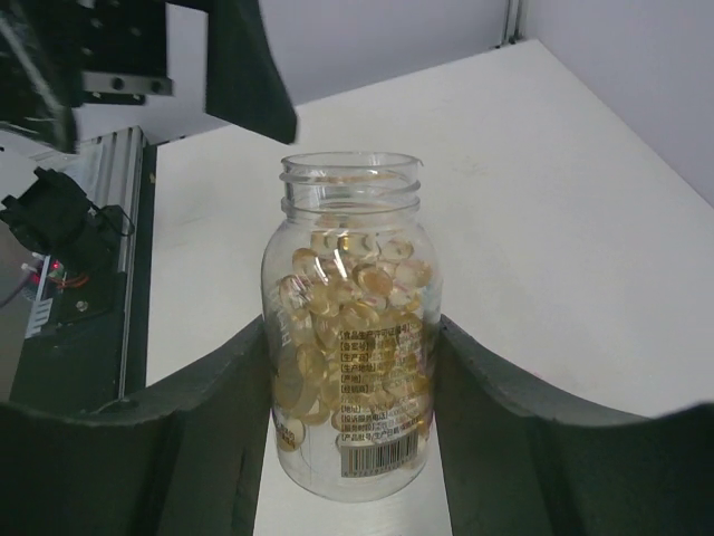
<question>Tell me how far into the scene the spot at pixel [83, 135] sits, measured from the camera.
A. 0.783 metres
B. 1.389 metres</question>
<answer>A</answer>
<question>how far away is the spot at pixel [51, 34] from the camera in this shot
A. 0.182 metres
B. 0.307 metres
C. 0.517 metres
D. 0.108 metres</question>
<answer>A</answer>
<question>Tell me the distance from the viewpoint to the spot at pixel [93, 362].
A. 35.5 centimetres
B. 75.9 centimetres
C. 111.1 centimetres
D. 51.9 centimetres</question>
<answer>D</answer>
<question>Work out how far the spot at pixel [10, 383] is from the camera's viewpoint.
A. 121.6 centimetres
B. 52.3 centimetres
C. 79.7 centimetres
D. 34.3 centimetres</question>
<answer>B</answer>
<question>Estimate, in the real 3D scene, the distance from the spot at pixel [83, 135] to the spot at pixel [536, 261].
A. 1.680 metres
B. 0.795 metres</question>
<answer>B</answer>
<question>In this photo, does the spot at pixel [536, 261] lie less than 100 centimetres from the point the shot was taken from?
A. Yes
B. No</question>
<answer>A</answer>
